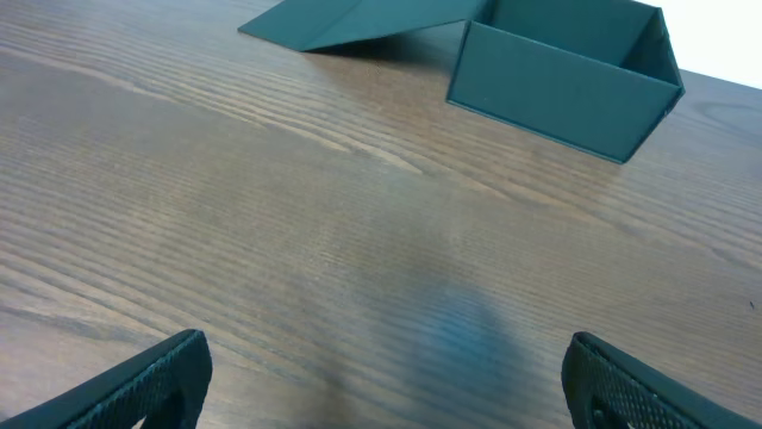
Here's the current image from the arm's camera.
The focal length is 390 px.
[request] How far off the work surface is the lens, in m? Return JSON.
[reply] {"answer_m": 0.215}
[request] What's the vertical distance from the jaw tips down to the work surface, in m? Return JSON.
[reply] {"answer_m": 0.121}
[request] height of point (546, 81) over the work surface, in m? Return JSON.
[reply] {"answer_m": 0.052}
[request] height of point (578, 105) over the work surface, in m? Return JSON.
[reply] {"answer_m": 0.042}
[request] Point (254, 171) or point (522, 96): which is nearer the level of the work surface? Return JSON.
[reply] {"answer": "point (254, 171)"}
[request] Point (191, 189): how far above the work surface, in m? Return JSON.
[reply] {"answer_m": 0.000}
